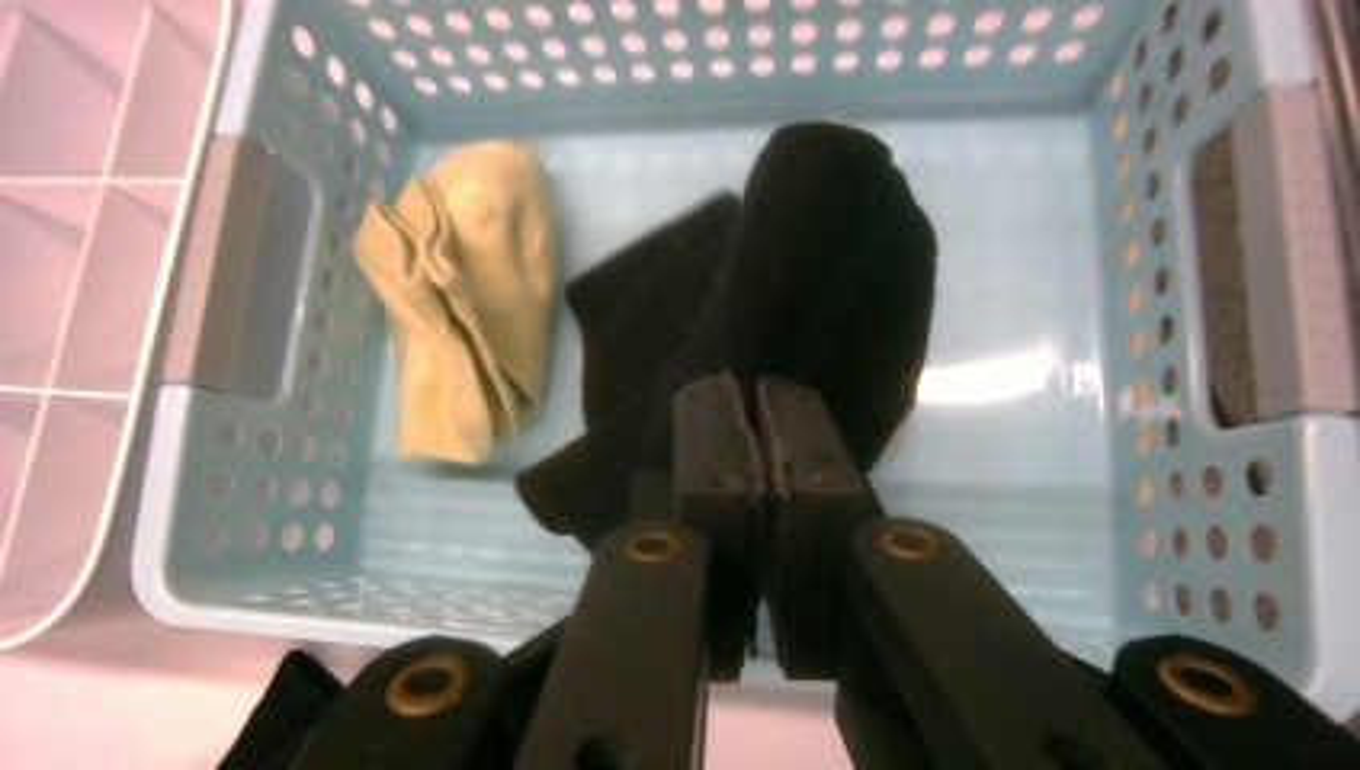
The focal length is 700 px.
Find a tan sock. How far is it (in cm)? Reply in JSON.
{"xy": [466, 303], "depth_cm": 21.4}
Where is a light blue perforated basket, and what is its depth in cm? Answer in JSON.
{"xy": [643, 49], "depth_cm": 24.4}
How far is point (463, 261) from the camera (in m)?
0.228
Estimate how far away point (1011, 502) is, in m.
0.231
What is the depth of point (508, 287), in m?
0.233
